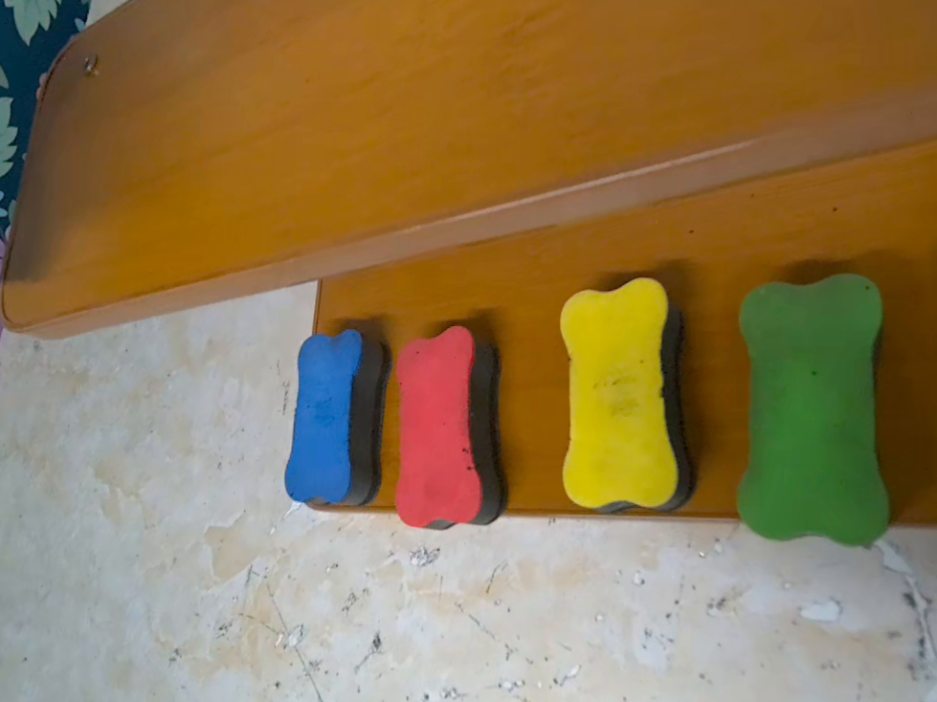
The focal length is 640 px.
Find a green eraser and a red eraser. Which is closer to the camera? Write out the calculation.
Green eraser: at (810, 489), depth ≈ 17.5 cm
Red eraser: at (446, 369), depth ≈ 24.8 cm
Comparison: 17.5 < 24.8
Answer: green eraser
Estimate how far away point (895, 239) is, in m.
0.198
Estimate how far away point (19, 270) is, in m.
0.198
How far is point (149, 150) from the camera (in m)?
0.172
